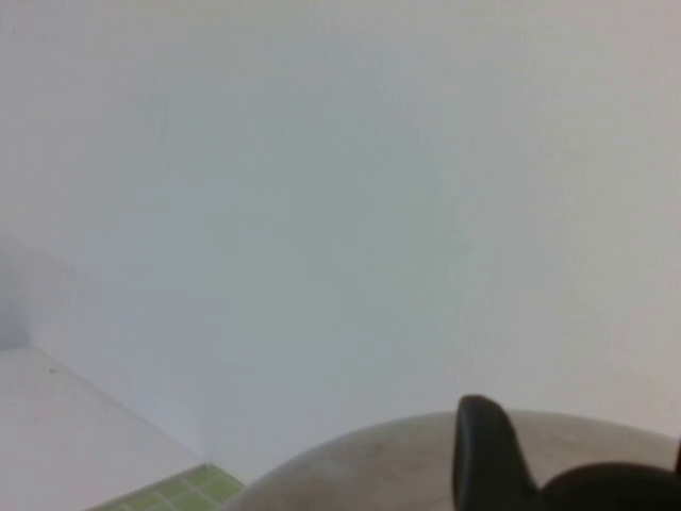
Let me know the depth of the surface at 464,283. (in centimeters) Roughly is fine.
47 centimeters
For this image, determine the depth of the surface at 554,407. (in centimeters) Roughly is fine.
45 centimeters
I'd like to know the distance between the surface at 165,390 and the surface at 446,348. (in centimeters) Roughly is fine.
40 centimeters
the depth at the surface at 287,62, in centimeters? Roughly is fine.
51 centimeters
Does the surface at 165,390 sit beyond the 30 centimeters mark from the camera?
yep
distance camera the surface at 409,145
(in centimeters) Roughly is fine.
47 centimeters
